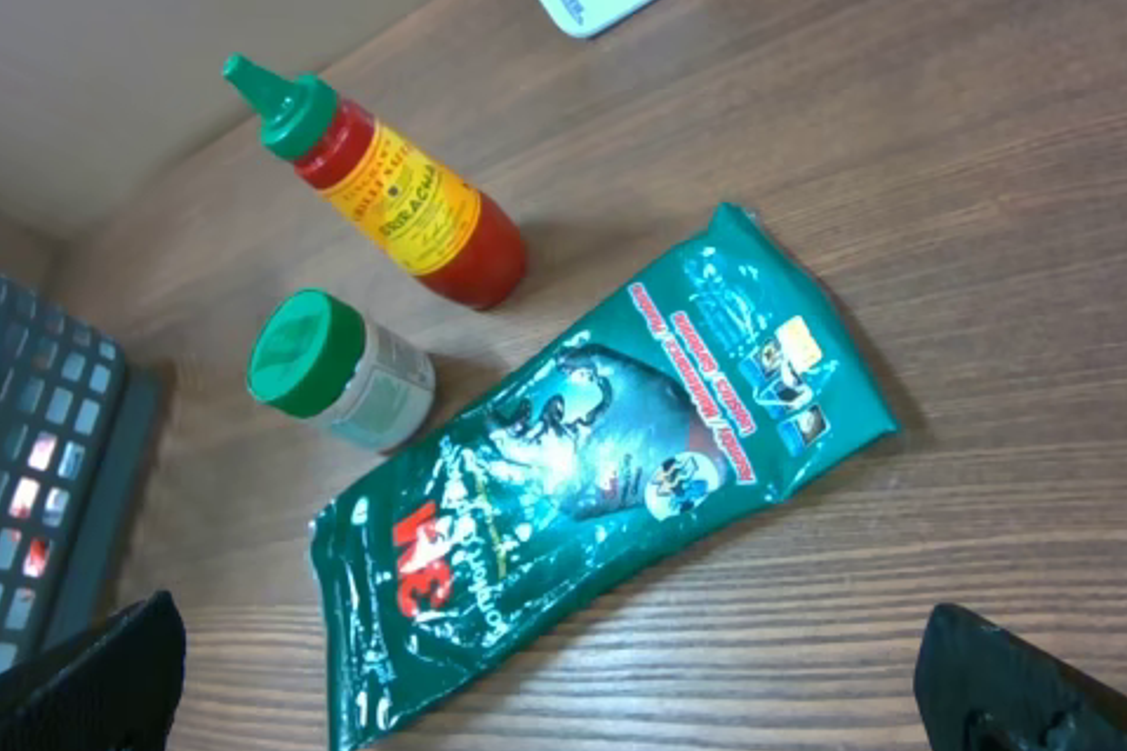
Determine whether the bottle at (445, 231) is narrower than 0.07 meters. Answer: yes
What's your best estimate of how long the bottle at (445, 231) is? Reply in plain English. Answer: Roughly 0.177 meters.
Q: distance between the bottle at (445, 231) and the green lid at (309, 347)? Reply in plain English. Answer: Estimated: 0.090 meters.
